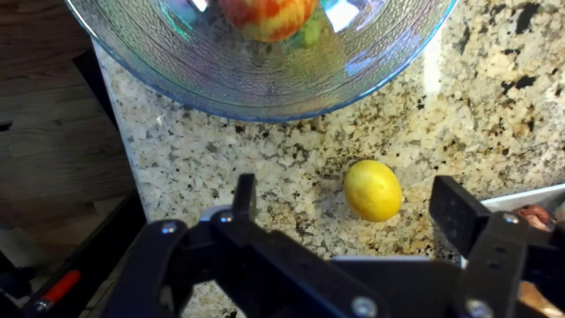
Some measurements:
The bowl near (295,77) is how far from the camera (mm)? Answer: about 295 millimetres
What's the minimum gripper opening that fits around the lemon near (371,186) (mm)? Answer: about 54 millimetres
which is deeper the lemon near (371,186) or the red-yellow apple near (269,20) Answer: the lemon
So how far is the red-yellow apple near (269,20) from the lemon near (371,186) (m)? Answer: about 0.176 metres
